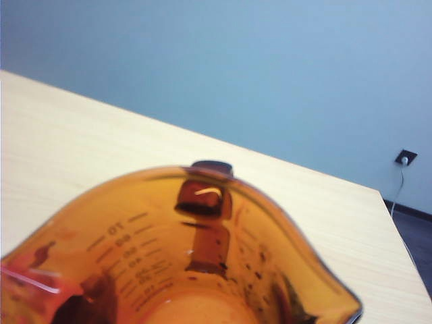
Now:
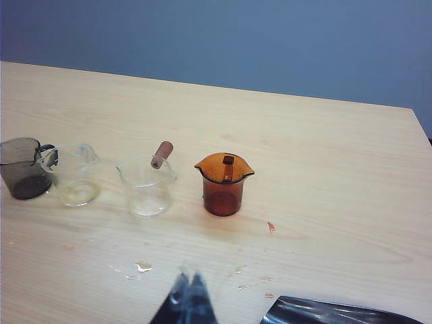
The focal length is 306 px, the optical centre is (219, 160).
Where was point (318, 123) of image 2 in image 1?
[280, 200]
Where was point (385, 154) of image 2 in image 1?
[360, 261]
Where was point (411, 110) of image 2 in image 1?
[378, 193]
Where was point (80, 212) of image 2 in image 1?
out of view
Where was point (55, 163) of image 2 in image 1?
out of view
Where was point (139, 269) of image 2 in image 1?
out of view
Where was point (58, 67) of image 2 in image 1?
out of view
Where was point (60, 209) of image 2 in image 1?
out of view
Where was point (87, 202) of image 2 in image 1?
out of view
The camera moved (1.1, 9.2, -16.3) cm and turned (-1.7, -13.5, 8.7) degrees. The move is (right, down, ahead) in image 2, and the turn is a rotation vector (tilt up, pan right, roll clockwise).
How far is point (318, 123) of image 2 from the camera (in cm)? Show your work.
Same point in image 1: (280, 200)
Lens distortion: small
With the camera's turn undone = (280, 200) rotated by (1.7, 13.5, -8.7) degrees = (365, 177)
Shift in y = 177 - 123 = 54 px
Pixels from centre = 177 - 160 = 17 px
Depth = (focal length * move down - pixels from centre * move ahead) / shift = (306 * 9.2 - 17 * (-16.3)) / 54 = (2815.2 - (-277.1)) / 54 = 3092.3 / 54 = 57.3 cm
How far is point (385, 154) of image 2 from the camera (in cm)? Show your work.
Same point in image 1: (360, 261)
Lens distortion: small
With the camera's turn undone = (360, 261) rotated by (1.7, 13.5, -8.7) degrees = (474, 235)
Shift in x = 474 - 385 = 89 px
Pixels from centre = 474 - 219 = 255 px
Depth = (focal length * move right - pixels from centre * move ahead) / shift = (306 * 1.1 - 255 * (-16.3)) / 89 = (336.6 - (-4156.5)) / 89 = 4493.1 / 89 = 50.5 cm
